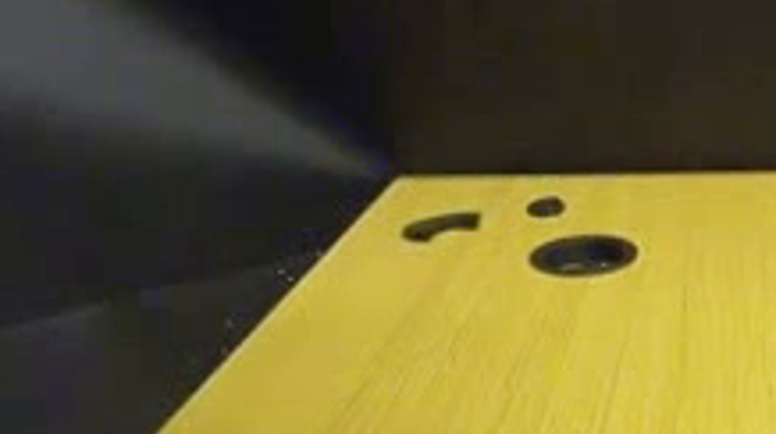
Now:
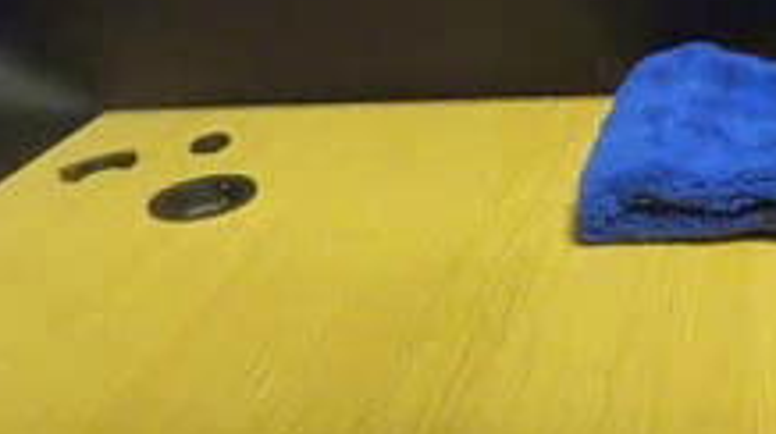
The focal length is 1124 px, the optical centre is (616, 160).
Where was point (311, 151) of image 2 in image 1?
[654, 213]
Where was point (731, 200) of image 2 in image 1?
out of view
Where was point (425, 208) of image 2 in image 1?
out of view
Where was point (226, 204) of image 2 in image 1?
[609, 260]
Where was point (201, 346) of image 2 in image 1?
[704, 383]
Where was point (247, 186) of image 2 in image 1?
[621, 244]
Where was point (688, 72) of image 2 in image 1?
out of view
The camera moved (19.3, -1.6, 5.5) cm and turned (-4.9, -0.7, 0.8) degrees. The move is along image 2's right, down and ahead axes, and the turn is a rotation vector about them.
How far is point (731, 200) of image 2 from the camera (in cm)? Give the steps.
Same point in image 1: out of view, so can't triangulate
Depth ≈ 44.4 cm
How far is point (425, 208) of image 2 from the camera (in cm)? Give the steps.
Same point in image 1: out of view, so can't triangulate
Depth ≈ 49.8 cm
